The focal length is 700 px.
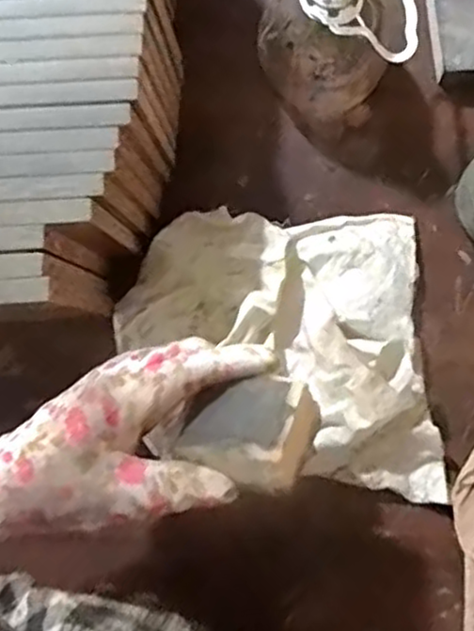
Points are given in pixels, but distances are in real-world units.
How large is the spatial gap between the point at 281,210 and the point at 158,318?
0.112 m

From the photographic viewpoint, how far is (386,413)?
16.99 inches

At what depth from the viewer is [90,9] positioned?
0.365 m

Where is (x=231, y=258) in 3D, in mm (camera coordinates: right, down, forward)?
(-3, -39, 470)

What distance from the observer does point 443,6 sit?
18.24 inches

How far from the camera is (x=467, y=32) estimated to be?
46.1 cm

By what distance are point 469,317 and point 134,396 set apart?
0.815 ft

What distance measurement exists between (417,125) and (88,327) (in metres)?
0.269

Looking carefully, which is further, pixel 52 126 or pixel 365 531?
pixel 365 531

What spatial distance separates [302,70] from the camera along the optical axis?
42.6 cm

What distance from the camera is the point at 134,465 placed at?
356 millimetres

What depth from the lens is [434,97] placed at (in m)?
0.482

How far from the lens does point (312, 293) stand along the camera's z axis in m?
0.460

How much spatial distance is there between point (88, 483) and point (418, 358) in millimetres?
230

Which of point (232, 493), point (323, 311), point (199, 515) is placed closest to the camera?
point (232, 493)

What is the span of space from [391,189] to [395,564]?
253 millimetres

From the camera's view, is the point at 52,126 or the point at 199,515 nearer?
the point at 52,126

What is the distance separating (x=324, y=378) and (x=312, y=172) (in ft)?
0.476

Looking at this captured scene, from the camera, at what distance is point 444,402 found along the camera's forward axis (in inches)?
18.80

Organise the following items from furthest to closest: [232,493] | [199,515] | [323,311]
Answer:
[199,515]
[323,311]
[232,493]

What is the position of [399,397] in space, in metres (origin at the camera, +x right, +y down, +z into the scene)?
(0.098, 0.048, 0.431)

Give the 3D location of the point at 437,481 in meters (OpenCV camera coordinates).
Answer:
(0.130, 0.104, 0.464)
